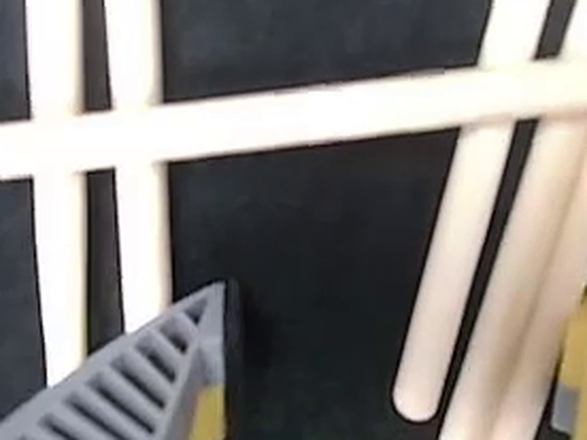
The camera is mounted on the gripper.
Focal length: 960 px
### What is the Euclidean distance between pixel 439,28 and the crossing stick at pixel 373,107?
1.1 cm

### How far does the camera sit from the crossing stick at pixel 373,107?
It's about 10.4 cm away.

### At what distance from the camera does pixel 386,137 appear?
Its depth is about 10.8 cm.

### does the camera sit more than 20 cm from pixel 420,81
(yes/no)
no

